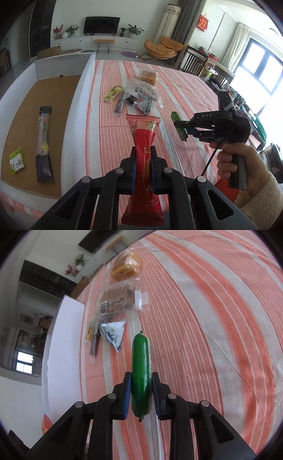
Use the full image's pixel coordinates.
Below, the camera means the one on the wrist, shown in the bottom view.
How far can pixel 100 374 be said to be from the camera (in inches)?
7.49

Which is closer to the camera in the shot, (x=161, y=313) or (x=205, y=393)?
(x=205, y=393)

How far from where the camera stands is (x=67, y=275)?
2.00m

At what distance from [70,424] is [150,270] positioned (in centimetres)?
25.3

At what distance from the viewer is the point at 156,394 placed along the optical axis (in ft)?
0.26

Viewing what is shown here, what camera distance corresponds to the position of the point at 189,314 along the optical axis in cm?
11.7

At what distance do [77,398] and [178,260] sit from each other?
0.40 meters

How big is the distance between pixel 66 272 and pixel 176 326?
10.976 feet

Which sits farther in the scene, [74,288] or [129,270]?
[74,288]

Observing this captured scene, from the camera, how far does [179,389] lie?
0.346 ft

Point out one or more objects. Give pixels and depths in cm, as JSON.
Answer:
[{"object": "green plastic-cased sausage", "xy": [141, 369], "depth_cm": 10.0}]

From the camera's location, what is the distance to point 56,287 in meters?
2.13

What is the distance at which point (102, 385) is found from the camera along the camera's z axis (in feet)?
0.59

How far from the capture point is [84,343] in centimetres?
26.0

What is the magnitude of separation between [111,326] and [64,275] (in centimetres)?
328.3

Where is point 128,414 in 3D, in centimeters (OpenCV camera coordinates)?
(-1.6, 9.7, 13.4)

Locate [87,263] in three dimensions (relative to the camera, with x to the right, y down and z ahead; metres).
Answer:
(-1.281, -2.051, 1.856)

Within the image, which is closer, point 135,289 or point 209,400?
point 209,400
